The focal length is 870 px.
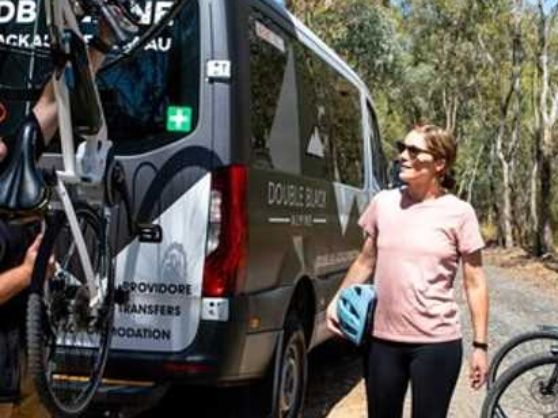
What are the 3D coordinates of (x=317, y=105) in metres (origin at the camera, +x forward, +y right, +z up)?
(5.83, 0.25, 0.69)

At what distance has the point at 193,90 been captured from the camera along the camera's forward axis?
4.16 metres

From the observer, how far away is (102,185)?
3.80 metres

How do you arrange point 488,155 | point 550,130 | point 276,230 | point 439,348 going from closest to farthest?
point 439,348 < point 276,230 < point 550,130 < point 488,155

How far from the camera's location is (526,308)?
1260 cm

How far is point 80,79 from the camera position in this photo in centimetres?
360

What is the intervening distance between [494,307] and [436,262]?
30.2 feet

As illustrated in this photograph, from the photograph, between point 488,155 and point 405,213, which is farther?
point 488,155

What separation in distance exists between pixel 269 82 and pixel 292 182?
23.9 inches

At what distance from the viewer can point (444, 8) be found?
3117 cm

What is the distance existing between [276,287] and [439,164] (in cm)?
133

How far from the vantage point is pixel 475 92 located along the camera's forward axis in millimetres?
35932

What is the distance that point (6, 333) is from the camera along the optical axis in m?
3.02

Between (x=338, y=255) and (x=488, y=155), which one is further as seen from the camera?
(x=488, y=155)

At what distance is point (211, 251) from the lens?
4057mm

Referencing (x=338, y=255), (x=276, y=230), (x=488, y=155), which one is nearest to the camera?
(x=276, y=230)

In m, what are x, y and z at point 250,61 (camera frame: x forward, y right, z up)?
(4.40, -0.14, 0.73)

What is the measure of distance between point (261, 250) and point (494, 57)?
3011cm

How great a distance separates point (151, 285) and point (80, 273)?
508 millimetres

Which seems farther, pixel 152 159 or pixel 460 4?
pixel 460 4

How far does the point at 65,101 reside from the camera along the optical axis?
3551 mm

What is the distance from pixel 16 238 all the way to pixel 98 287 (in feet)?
2.13

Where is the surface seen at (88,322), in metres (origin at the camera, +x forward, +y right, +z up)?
(3.64, -0.78, -0.47)
